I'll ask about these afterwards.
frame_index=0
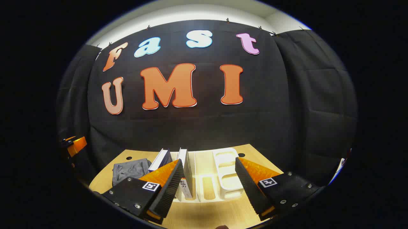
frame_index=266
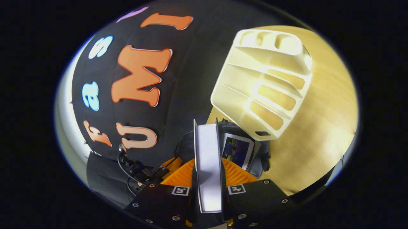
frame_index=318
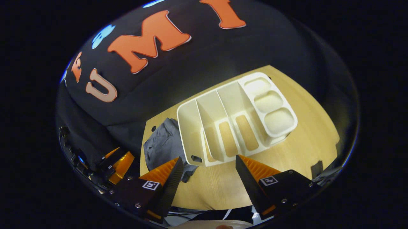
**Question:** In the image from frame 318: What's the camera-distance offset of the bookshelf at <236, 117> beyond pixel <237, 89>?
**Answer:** Something like 10 centimeters.

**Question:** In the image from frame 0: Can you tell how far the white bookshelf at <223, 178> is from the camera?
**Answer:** Somewhere near 29 centimeters.

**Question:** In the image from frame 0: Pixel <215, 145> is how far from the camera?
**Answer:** It's about 73 centimeters away.

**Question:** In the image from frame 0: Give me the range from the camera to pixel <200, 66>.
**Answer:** The depth is 60 centimeters.

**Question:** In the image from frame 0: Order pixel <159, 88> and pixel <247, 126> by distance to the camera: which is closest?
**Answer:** Pretty sure it's pixel <159, 88>.

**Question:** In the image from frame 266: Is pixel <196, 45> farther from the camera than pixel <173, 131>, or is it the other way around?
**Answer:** Pixel <173, 131>, it's more distant.

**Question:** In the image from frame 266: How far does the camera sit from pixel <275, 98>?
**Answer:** Its depth is about 30 centimeters.

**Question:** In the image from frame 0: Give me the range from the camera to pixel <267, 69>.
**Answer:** I'd say 63 centimeters.

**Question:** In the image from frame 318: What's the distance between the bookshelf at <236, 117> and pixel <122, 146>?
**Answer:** About 123 centimeters, straight-line.

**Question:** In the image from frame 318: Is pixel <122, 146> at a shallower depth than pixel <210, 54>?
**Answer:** No.

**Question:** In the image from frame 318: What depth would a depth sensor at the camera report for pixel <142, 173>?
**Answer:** The depth is 52 centimeters.

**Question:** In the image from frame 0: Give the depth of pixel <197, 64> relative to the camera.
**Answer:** That's 59 centimeters.

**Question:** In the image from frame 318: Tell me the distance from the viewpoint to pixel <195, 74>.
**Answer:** 53 centimeters or so.

